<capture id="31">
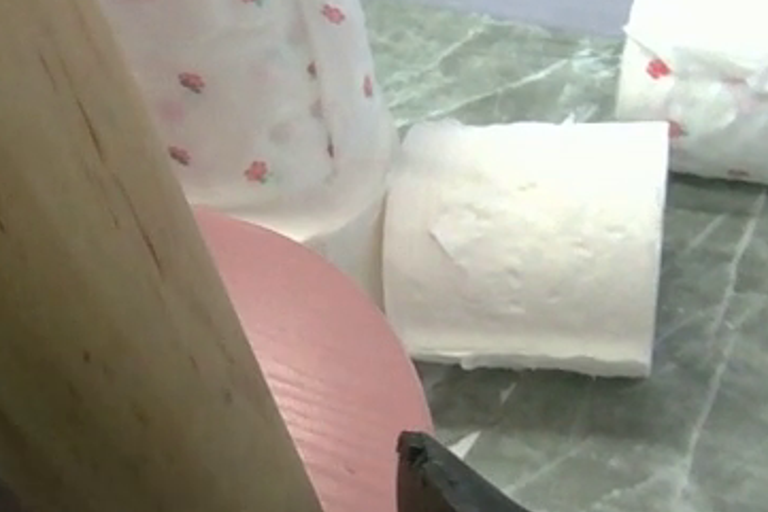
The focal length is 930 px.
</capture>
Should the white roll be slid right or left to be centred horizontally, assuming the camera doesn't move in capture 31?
left
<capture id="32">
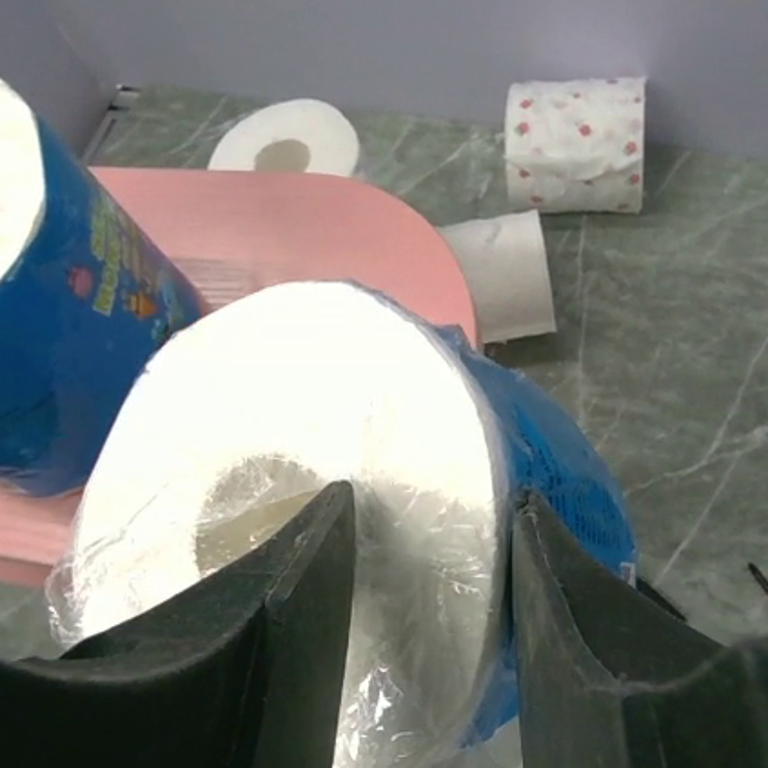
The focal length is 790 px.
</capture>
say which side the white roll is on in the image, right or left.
right
